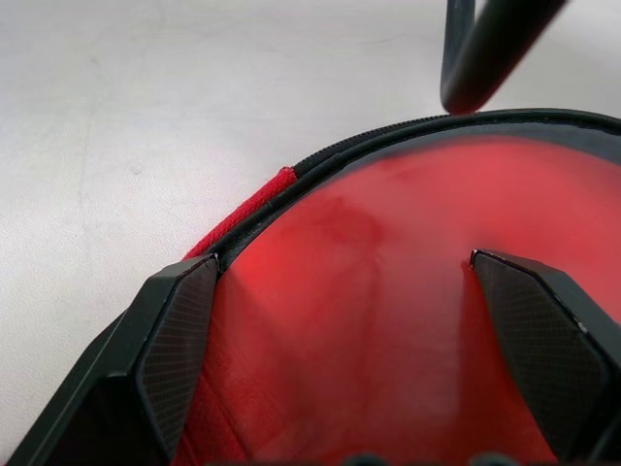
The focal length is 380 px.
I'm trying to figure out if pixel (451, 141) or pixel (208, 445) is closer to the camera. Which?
pixel (208, 445)
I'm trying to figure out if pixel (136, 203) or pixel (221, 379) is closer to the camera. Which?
pixel (221, 379)
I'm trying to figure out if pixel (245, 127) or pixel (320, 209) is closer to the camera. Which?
pixel (320, 209)
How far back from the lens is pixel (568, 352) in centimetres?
Maybe 6.5cm.
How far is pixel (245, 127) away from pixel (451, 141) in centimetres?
It comes to 7.8cm.
